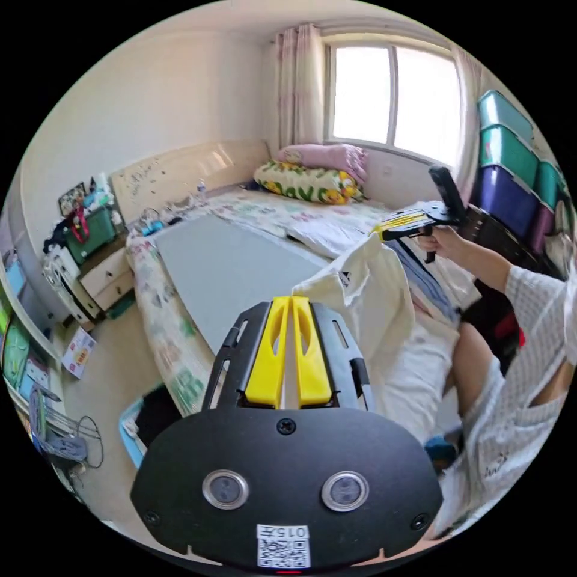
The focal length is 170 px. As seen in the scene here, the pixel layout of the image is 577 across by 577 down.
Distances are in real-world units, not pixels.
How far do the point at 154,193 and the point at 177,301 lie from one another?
138.1cm

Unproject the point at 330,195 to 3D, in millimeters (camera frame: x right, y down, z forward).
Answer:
(288, -695, 1056)

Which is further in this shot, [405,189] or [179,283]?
[405,189]

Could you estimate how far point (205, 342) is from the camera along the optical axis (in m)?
0.378

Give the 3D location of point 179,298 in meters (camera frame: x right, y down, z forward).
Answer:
(-0.364, 0.014, 0.485)

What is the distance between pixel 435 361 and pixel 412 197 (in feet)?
4.774

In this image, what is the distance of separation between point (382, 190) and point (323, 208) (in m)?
0.753

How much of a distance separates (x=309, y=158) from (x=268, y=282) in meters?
1.261

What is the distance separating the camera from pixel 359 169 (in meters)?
1.064

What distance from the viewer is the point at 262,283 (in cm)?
49.5

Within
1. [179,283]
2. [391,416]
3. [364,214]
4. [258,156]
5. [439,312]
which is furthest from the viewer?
[258,156]

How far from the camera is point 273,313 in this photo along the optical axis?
0.105 meters

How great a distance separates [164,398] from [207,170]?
1.921 m

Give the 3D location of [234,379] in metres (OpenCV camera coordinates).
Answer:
(-0.024, 0.037, 0.065)

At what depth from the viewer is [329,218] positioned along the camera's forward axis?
884mm

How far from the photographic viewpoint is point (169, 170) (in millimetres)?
1061

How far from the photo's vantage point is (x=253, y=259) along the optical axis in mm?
589

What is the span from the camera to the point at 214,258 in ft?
2.007

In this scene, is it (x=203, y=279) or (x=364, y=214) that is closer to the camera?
(x=203, y=279)

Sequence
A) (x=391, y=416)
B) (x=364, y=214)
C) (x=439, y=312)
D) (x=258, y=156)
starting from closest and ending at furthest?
(x=391, y=416) → (x=439, y=312) → (x=364, y=214) → (x=258, y=156)

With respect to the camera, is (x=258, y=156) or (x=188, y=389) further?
(x=258, y=156)

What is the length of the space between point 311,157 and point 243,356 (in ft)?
5.060

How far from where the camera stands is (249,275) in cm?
52.3
